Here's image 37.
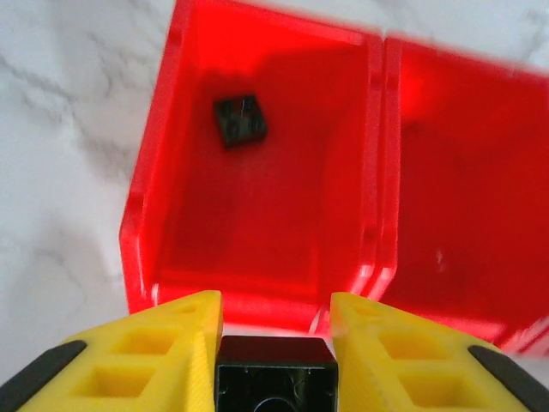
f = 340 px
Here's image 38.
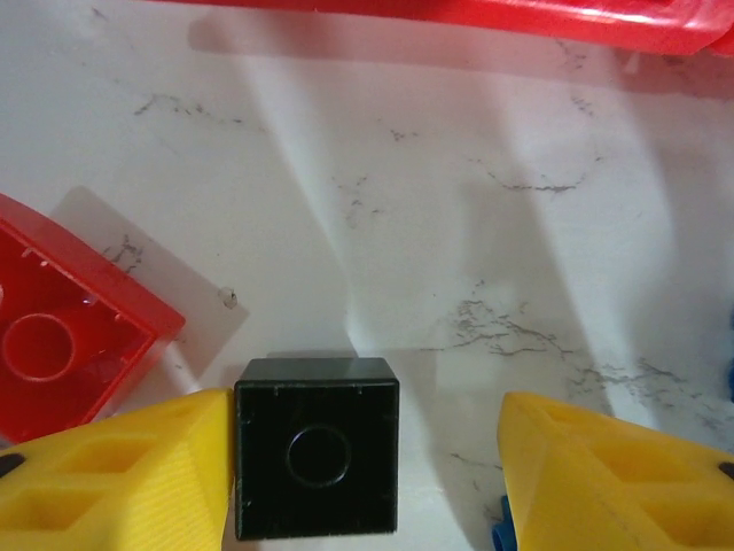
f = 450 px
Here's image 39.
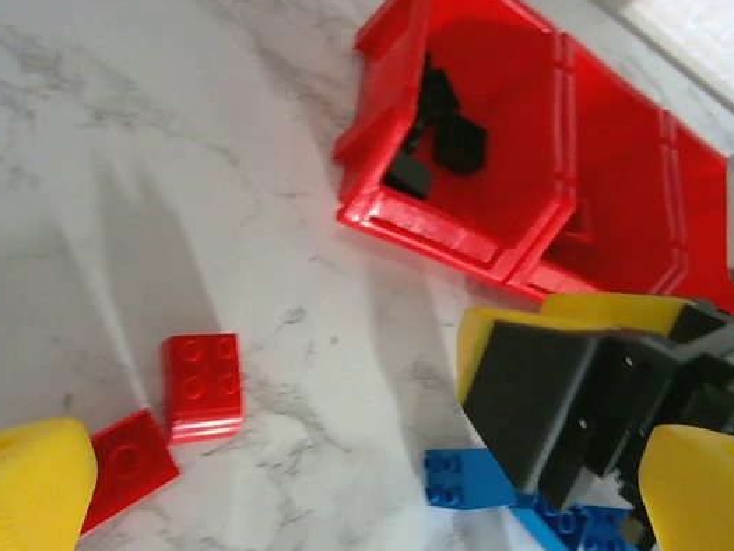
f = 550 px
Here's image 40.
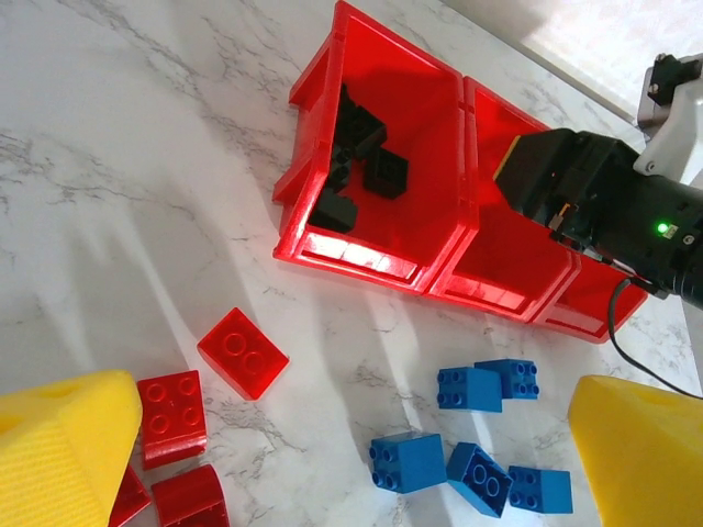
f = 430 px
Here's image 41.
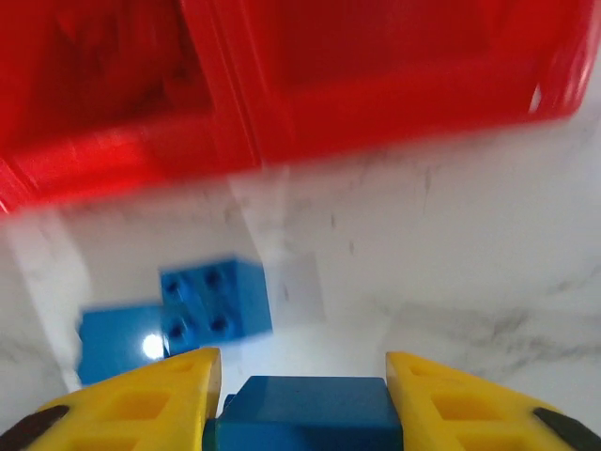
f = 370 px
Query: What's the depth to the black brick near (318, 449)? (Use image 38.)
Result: 8.6 centimetres
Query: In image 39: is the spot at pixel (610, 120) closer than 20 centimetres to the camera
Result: No
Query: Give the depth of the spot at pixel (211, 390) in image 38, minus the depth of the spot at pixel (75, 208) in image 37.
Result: -13.2 centimetres
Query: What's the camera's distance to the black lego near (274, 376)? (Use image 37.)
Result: 8.0 centimetres
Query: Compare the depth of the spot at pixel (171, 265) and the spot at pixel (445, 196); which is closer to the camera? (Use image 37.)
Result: The spot at pixel (171, 265)
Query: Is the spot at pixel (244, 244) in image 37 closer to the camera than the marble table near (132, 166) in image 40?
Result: Yes
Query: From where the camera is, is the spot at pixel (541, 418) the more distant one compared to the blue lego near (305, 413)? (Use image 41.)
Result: No
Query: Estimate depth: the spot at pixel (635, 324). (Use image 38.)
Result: 11.8 centimetres
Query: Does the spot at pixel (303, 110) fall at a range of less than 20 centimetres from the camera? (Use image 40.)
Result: No
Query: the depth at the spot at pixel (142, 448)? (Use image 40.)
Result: 22.0 centimetres
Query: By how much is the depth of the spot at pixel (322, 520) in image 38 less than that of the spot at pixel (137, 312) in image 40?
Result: 16.5 centimetres
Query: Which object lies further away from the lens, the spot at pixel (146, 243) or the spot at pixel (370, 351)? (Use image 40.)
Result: The spot at pixel (370, 351)
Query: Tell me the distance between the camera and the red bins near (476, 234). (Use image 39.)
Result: 32.6 centimetres
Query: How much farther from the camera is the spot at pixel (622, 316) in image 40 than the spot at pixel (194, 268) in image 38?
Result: 32.0 centimetres
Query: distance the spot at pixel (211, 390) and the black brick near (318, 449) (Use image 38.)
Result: 2.4 centimetres
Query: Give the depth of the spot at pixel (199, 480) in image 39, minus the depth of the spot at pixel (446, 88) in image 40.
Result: -9.9 centimetres
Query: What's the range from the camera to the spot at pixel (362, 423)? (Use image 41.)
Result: 7.7 centimetres
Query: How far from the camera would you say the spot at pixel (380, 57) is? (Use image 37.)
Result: 19.4 centimetres
